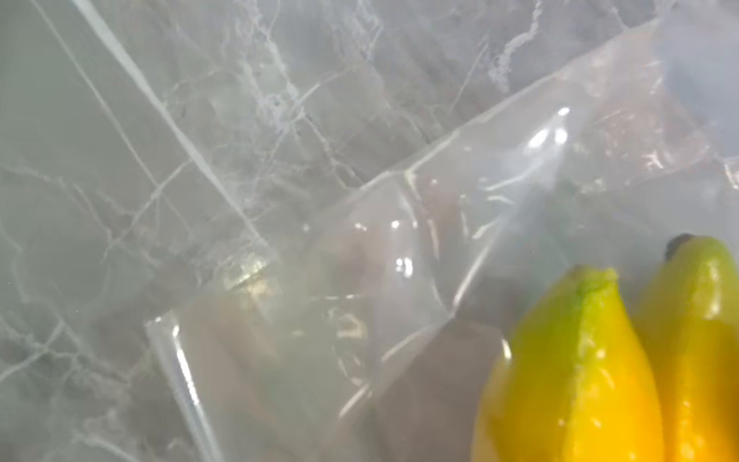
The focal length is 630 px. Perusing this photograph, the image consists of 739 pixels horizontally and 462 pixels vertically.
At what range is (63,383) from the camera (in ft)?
0.422

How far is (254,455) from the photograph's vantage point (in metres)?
0.145

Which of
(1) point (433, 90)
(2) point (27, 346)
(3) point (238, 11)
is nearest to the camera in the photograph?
(2) point (27, 346)

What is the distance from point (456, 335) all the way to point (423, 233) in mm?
26

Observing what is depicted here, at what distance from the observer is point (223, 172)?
0.478 feet

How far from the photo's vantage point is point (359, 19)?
16.4 centimetres

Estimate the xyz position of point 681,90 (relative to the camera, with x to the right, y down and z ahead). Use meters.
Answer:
(0.103, -0.045, 0.214)

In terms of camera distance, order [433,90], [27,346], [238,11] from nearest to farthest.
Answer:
[27,346] < [238,11] < [433,90]

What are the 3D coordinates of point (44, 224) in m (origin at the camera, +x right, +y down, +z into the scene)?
(-0.070, -0.001, 0.129)

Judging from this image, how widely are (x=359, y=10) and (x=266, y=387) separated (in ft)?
0.306

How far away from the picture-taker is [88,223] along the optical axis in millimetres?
132

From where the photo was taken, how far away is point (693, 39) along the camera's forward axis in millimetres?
219

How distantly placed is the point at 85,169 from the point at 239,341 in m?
0.050

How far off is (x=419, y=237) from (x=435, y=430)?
1.77 inches

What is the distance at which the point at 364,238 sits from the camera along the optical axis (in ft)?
0.525

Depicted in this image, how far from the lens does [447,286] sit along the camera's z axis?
169 millimetres

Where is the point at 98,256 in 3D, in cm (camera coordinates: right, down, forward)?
(-5.9, 0.5, 13.3)

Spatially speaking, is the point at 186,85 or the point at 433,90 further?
the point at 433,90

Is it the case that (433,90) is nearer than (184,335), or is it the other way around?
(184,335)

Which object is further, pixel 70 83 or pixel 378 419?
pixel 378 419

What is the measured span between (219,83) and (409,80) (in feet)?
0.172

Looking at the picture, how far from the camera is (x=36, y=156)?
12.9 centimetres

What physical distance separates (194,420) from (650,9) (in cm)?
18.5
